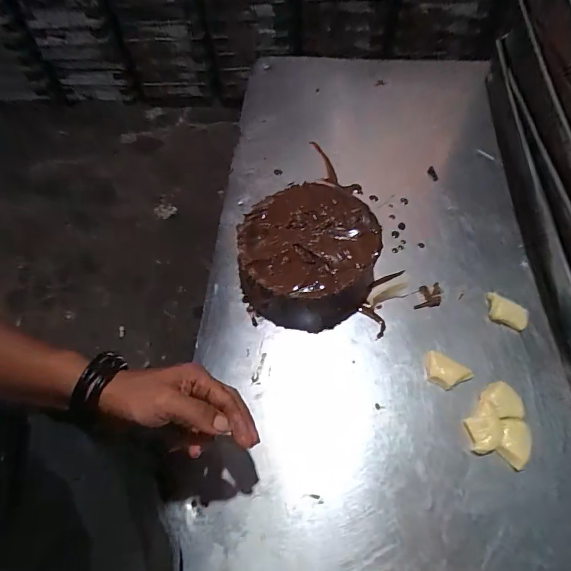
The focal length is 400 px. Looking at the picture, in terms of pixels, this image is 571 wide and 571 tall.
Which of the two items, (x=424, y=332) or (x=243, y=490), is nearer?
(x=243, y=490)

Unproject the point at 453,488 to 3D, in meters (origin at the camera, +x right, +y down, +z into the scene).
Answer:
(0.180, 0.218, 0.424)

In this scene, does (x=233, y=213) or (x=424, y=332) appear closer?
(x=424, y=332)

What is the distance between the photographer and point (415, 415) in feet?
1.526

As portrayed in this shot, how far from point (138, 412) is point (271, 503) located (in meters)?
0.204

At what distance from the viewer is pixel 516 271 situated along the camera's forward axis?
1.815 ft

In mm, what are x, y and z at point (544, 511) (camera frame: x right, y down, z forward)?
(271, 237, 415)

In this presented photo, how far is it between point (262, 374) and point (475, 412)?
0.254 meters

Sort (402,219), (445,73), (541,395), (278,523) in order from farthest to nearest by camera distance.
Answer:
(445,73) → (402,219) → (541,395) → (278,523)

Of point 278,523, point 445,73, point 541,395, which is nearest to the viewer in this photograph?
point 278,523

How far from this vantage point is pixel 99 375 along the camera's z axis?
328 millimetres

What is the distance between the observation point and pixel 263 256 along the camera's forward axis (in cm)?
50.8

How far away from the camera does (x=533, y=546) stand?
1.311 feet

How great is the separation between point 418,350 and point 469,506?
174 mm

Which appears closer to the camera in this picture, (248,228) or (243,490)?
(243,490)

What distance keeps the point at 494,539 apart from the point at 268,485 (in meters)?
0.236

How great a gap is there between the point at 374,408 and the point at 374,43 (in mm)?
1575

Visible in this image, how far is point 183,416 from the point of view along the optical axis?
31.2cm

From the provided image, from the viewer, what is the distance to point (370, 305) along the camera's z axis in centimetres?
53.3

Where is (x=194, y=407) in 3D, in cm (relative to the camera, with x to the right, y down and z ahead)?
(-7.3, 9.7, 31.7)

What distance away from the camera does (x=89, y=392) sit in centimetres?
32.2

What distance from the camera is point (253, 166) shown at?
27.64 inches

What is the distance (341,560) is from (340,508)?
46 millimetres
